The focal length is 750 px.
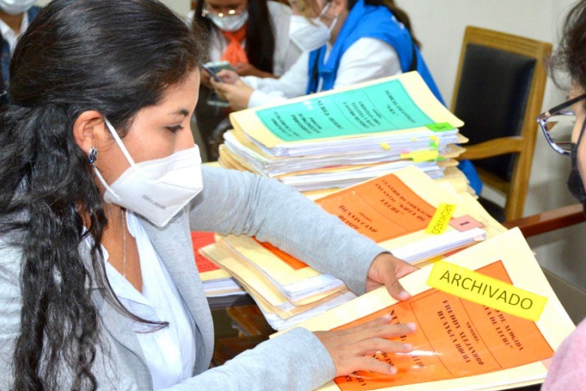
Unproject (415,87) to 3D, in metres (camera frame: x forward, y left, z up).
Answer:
(1.68, -0.27, 0.24)

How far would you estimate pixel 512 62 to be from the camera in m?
2.27

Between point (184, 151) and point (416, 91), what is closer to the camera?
point (184, 151)

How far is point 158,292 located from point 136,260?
0.06 meters

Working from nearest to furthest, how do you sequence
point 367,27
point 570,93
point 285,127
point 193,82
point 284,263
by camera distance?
point 570,93, point 193,82, point 284,263, point 285,127, point 367,27

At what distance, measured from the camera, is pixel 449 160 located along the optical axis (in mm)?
1561

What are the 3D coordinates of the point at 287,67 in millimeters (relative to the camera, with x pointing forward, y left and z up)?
(3225, 23, 543)

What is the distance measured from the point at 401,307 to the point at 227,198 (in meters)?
0.38

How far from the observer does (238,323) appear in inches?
56.3

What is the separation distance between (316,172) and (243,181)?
0.63 ft

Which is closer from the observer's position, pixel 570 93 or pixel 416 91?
pixel 570 93

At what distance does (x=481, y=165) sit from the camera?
2.38 metres

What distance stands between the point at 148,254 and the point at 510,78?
149 cm

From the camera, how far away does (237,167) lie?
5.25 ft

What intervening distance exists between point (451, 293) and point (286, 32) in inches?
91.6

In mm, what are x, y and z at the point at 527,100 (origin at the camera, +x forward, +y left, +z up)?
(2208, -680, 273)

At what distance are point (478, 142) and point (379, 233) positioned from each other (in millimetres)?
1244

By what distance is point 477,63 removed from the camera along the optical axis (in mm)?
2433

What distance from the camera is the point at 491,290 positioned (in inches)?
41.6

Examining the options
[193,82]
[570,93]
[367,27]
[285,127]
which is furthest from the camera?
[367,27]

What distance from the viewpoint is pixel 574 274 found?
2561 millimetres

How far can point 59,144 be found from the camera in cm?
93

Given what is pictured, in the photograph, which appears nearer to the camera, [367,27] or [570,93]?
[570,93]
